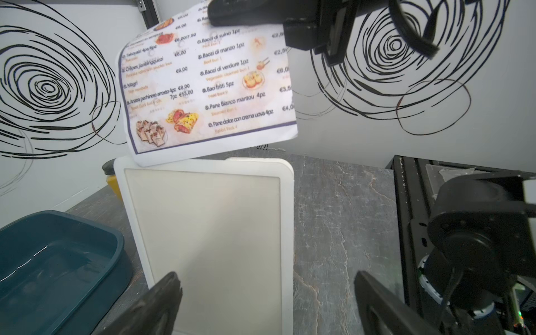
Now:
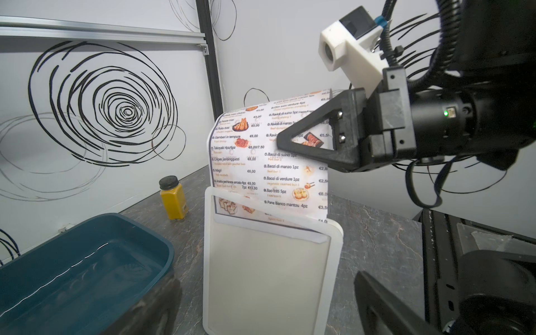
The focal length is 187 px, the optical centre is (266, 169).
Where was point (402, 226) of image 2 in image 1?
[375, 175]
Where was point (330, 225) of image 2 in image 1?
[284, 169]
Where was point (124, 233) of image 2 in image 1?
[66, 231]
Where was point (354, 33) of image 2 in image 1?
moved
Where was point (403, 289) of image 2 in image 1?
[379, 235]
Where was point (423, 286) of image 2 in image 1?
[397, 228]
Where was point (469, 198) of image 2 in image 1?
[436, 138]
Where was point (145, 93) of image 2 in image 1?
[68, 62]
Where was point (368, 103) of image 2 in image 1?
moved
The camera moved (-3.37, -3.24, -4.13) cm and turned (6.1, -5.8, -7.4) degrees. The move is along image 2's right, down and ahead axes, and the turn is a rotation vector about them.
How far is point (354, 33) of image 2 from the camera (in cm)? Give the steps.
Match in image 1: it moved, so can't triangulate
Estimated depth ≈ 17.3 cm
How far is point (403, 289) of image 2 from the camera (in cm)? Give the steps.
Match in image 1: (379, 235)
Lens distortion: small, but non-square pixels can throw off triangulation
Estimated depth ≈ 32.6 cm
